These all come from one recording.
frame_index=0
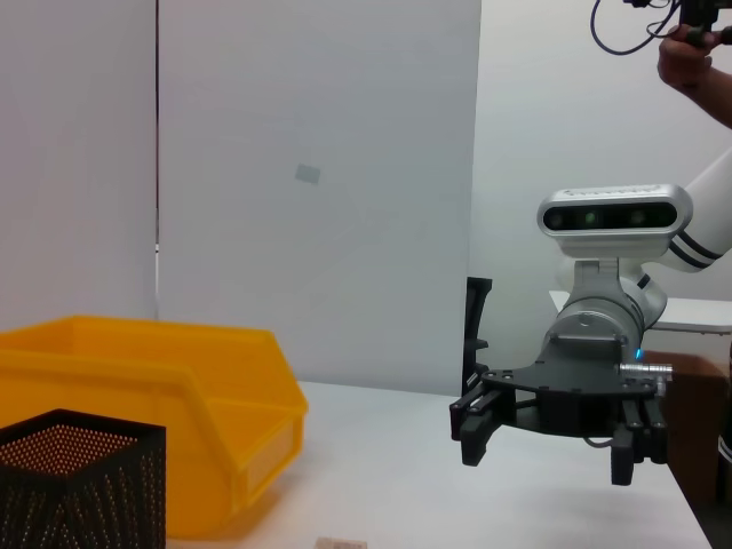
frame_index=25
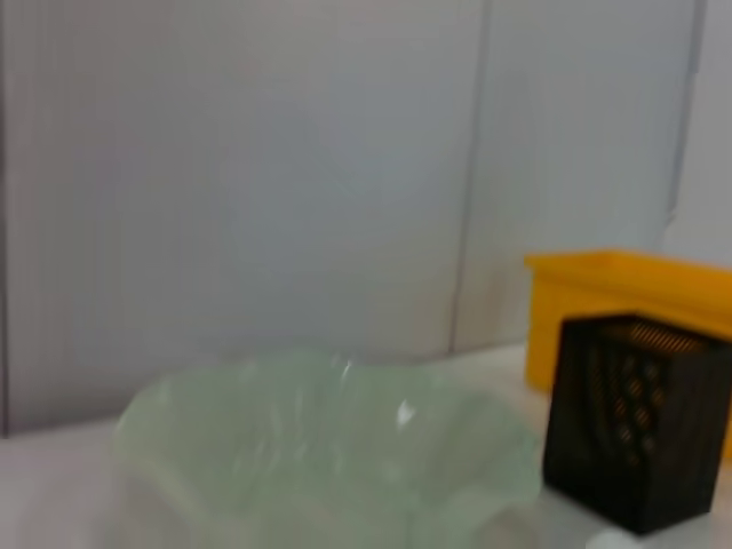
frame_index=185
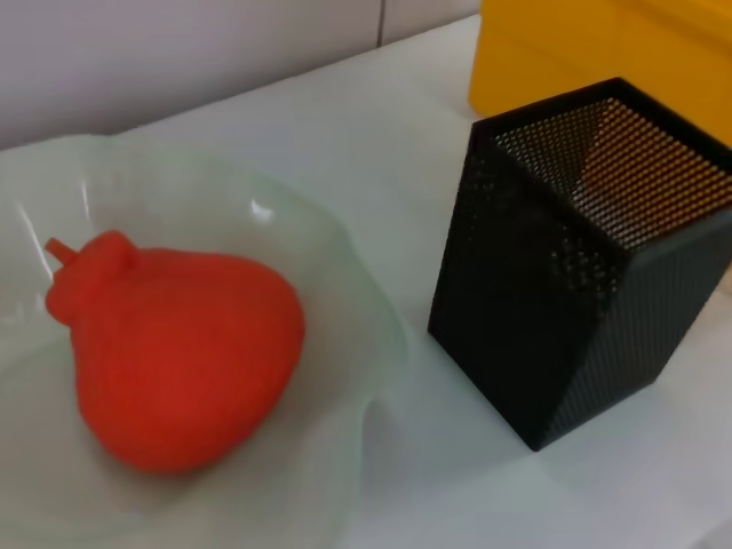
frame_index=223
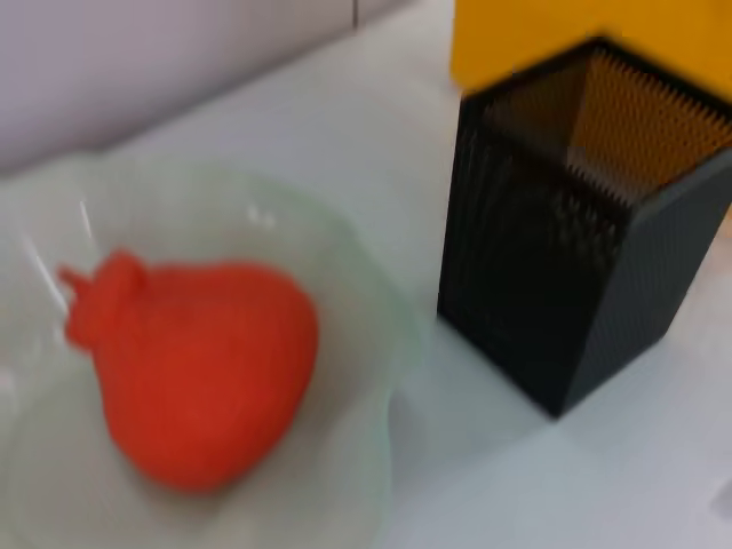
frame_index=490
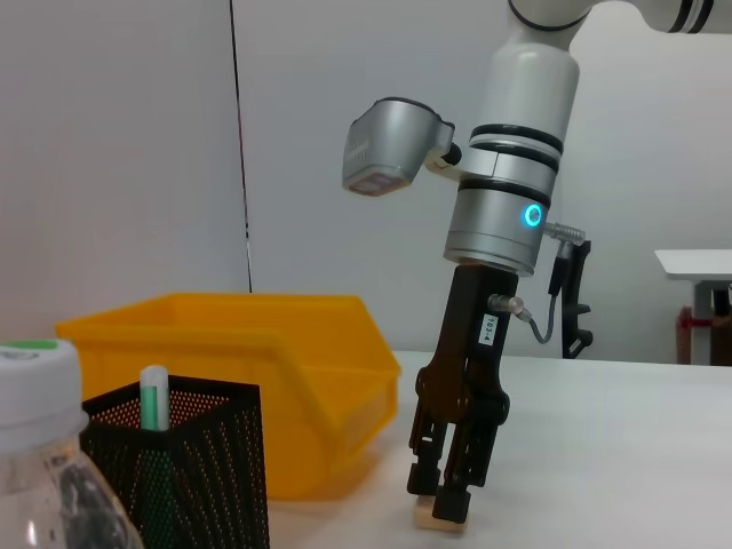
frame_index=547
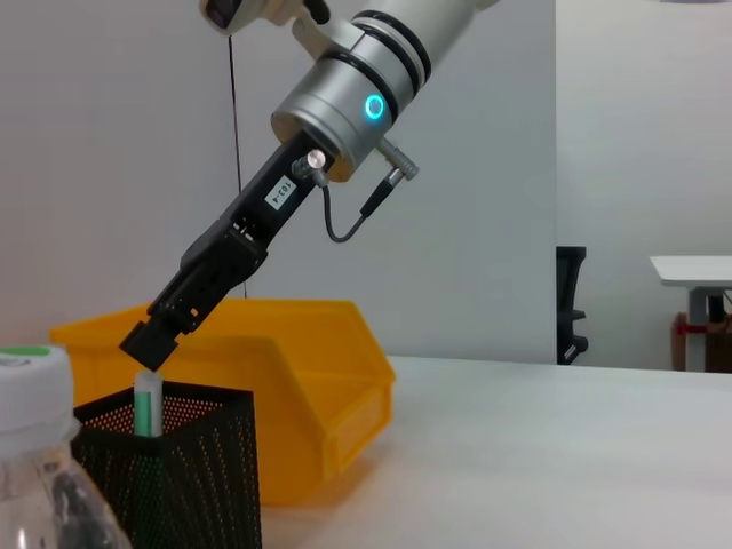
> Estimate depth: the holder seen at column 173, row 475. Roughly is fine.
The holder seen at column 173, row 475 appears at a camera distance of 31 cm.
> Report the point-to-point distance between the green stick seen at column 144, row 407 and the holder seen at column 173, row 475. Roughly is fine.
A string stretched from the green stick seen at column 144, row 407 to the holder seen at column 173, row 475 would measure 6 cm.
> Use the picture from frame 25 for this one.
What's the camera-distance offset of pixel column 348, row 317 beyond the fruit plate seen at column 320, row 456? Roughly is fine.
Compared with the fruit plate seen at column 320, row 456, pixel column 348, row 317 is farther from the lens by 17 cm.
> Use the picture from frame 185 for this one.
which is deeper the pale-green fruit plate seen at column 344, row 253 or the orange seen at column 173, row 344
Of the two, the pale-green fruit plate seen at column 344, row 253 and the orange seen at column 173, row 344, the farther is the pale-green fruit plate.
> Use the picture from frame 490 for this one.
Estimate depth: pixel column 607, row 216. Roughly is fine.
The z-distance from the camera to pixel column 607, row 216 is 249 cm.
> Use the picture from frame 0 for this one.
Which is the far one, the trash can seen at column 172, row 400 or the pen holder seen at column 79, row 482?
Given the trash can seen at column 172, row 400 and the pen holder seen at column 79, row 482, the farther one from the lens is the trash can.
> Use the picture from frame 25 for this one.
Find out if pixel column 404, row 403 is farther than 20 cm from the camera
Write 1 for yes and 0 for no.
1
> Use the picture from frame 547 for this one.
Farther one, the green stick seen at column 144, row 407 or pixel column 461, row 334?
Comparing how far the green stick seen at column 144, row 407 and pixel column 461, row 334 are from the camera, the farther is pixel column 461, row 334.
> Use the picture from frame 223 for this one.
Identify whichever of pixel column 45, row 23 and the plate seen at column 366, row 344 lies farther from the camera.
For pixel column 45, row 23 versus the plate seen at column 366, row 344, the deeper object is pixel column 45, row 23.
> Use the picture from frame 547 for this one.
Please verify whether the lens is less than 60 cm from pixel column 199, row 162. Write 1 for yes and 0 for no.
0
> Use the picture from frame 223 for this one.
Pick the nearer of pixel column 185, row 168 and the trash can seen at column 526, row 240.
Of pixel column 185, row 168 and the trash can seen at column 526, row 240, the shallower in depth is the trash can seen at column 526, row 240.
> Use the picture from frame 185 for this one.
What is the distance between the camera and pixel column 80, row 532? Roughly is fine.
The range from the camera to pixel column 80, row 532 is 24 cm.
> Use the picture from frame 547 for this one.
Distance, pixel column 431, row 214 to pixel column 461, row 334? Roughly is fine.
Pixel column 431, row 214 and pixel column 461, row 334 sit about 15 cm from each other.
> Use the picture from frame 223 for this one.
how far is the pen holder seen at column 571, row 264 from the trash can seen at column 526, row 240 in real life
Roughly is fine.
Taking depth into account, the trash can seen at column 526, row 240 and the pen holder seen at column 571, row 264 are 2 cm apart.
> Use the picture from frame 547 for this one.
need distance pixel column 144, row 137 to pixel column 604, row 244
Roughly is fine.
Pixel column 604, row 244 lies at a distance from pixel column 144, row 137 of about 209 cm.
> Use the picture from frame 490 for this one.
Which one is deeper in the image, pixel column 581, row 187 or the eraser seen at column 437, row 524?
Given the eraser seen at column 437, row 524 and pixel column 581, row 187, the farther one from the lens is pixel column 581, row 187.
